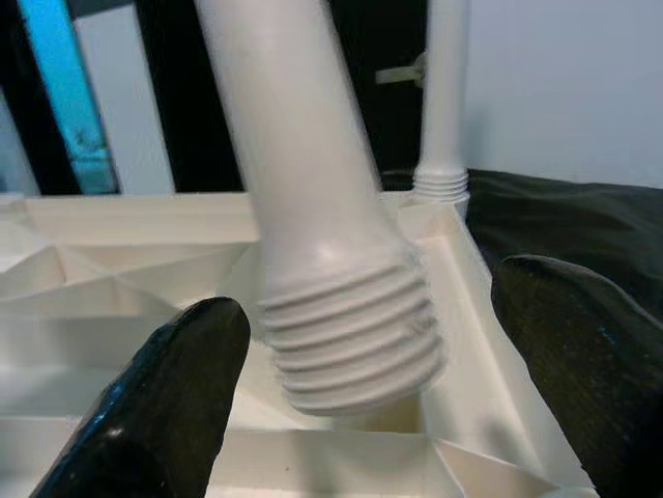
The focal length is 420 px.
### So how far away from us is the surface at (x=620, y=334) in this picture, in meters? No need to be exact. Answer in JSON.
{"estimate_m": 0.06}

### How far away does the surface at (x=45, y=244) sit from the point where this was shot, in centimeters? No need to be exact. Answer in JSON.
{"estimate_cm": 37}

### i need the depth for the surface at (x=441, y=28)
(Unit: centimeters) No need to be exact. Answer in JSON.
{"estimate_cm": 35}

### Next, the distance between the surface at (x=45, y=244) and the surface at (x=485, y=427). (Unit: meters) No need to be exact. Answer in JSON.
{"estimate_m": 0.38}

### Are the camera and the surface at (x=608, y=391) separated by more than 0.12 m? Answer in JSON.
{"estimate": false}

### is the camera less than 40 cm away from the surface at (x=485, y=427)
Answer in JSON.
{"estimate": true}

